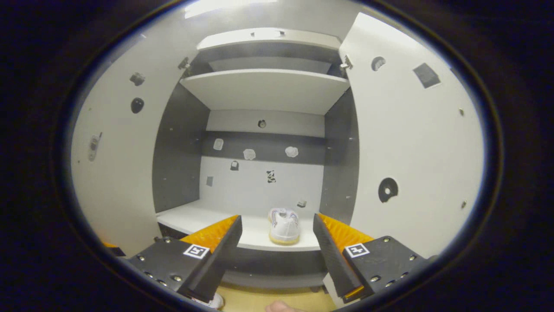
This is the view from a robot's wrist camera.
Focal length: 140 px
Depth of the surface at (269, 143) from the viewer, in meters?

Roughly 0.53 meters from the viewpoint.

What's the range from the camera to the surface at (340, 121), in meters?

I'd estimate 0.38 meters.

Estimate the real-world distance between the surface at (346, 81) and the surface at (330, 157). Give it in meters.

Roughly 0.29 meters in a straight line.

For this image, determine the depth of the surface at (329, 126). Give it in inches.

Maybe 19 inches.

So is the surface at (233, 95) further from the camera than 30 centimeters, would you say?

Yep.

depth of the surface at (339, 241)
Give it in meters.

Maybe 0.08 meters.

